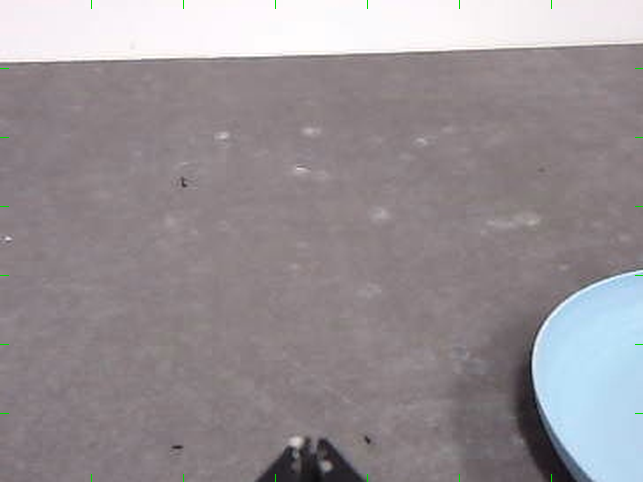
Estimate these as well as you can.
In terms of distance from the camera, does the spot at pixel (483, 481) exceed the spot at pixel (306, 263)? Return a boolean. False
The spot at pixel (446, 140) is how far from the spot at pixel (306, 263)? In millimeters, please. Approx. 198 millimetres
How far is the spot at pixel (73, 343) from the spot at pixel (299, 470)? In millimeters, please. Approx. 258 millimetres
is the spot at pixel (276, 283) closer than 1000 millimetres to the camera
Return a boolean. True
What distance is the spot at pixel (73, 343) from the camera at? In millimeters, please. Approx. 350 millimetres
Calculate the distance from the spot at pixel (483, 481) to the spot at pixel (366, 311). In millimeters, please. Approx. 114 millimetres
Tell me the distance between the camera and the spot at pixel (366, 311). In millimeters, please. Approx. 377 millimetres
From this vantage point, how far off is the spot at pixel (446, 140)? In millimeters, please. Approx. 569 millimetres
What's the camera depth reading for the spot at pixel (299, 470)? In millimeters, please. Approx. 115 millimetres
